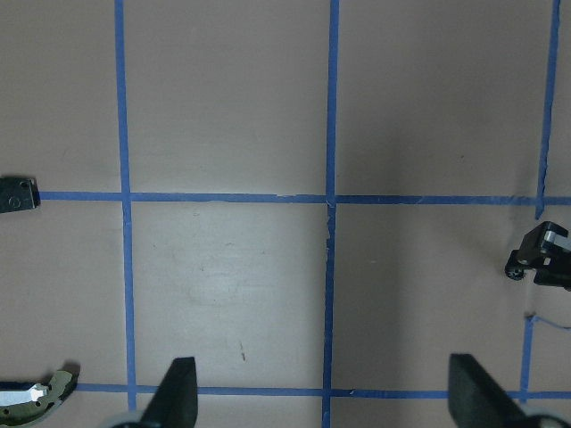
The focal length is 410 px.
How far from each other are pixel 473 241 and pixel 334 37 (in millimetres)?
283

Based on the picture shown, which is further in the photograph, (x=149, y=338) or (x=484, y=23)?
(x=149, y=338)

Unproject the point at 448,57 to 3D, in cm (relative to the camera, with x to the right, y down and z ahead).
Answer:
(17.7, -17.4, 45.9)

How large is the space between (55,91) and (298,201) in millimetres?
304

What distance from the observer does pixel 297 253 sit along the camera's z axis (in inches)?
19.27

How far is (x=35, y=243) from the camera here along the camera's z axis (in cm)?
49.2

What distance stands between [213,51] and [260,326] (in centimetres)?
32.6

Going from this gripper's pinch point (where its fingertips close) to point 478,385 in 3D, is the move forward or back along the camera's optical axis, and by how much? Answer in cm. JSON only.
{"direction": "back", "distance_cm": 3.8}

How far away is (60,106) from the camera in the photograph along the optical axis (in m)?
0.472

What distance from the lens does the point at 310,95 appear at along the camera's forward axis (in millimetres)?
466

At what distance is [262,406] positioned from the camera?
0.514 metres

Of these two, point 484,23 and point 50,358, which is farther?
point 50,358

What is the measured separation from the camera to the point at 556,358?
500 mm

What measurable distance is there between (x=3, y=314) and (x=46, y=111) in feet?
0.831

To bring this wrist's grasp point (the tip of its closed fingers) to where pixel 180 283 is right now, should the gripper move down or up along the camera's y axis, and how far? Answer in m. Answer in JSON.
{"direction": "down", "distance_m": 0.027}

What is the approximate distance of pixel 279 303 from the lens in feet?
1.631

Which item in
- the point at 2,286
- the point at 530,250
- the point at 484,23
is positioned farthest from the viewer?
the point at 2,286

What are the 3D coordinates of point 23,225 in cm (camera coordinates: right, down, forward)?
(-31.6, 1.4, 48.9)

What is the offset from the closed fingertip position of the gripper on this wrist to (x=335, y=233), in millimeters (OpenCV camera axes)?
(43, -35, 325)

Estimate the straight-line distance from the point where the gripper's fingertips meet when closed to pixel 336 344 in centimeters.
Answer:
35.9

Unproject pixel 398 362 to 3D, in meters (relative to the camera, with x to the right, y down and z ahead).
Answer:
(0.133, 0.182, 0.504)

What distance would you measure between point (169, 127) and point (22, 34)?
0.193m

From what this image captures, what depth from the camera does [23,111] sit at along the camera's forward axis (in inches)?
18.62

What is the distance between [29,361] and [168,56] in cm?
40.9

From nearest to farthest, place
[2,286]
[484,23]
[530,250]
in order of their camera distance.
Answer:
[530,250] < [484,23] < [2,286]

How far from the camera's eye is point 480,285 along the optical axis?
49.1 cm

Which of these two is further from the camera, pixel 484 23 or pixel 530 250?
pixel 484 23
